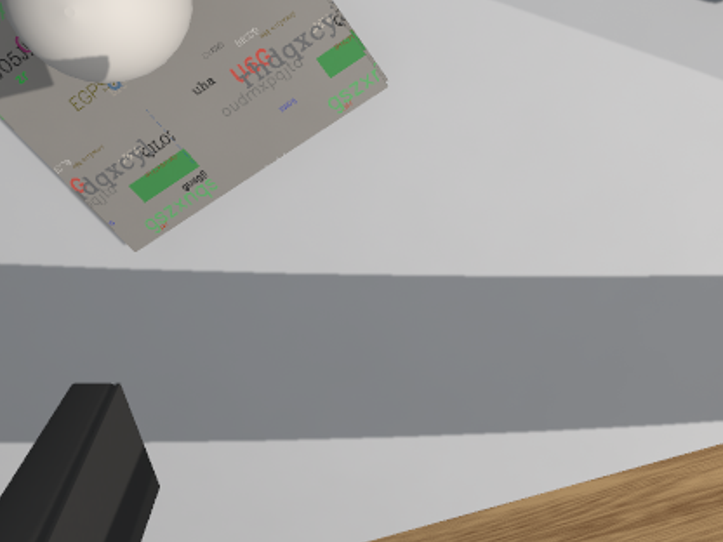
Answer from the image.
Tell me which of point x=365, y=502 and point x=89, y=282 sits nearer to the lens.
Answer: Point x=89, y=282
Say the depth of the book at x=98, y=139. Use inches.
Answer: 12.6 inches
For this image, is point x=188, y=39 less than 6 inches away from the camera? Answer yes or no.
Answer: No
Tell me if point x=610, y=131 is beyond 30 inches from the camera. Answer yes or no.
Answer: No
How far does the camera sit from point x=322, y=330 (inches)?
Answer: 14.8 inches
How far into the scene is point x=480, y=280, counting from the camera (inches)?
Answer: 14.2 inches
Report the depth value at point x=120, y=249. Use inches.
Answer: 14.0 inches
